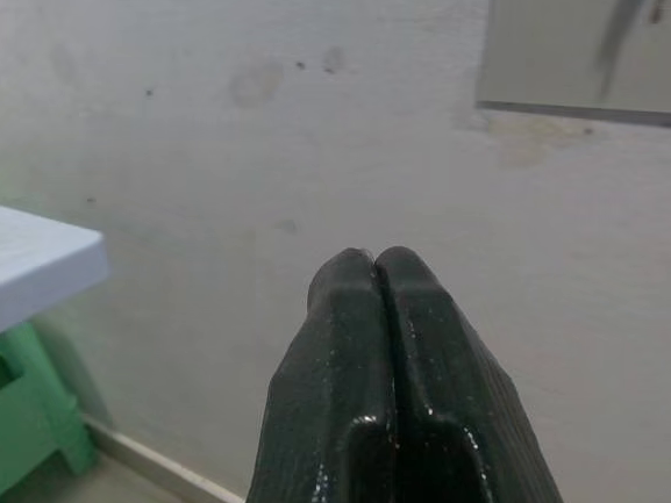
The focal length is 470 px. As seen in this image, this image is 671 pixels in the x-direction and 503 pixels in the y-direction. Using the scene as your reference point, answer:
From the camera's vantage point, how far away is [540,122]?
390mm

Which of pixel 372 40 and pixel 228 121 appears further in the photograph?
pixel 228 121

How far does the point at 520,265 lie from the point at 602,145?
128mm

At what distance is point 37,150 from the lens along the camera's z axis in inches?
32.08

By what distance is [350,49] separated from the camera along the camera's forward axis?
1.449 ft

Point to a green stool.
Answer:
(6, 433)

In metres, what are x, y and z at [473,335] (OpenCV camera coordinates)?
(0.021, 0.013, 0.072)

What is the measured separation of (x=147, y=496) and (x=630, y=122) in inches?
41.18

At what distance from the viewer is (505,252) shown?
1.484 ft

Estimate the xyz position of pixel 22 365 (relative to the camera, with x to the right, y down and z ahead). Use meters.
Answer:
(-0.635, 0.231, 0.957)

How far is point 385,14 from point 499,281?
271 mm

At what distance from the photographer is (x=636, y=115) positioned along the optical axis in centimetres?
35.8

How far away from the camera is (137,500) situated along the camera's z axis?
959 millimetres

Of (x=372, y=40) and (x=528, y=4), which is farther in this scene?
(x=372, y=40)

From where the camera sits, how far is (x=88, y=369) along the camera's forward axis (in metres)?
0.958

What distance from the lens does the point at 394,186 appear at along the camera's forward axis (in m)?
0.479

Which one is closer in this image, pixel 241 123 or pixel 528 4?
pixel 528 4

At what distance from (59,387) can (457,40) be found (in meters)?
1.023
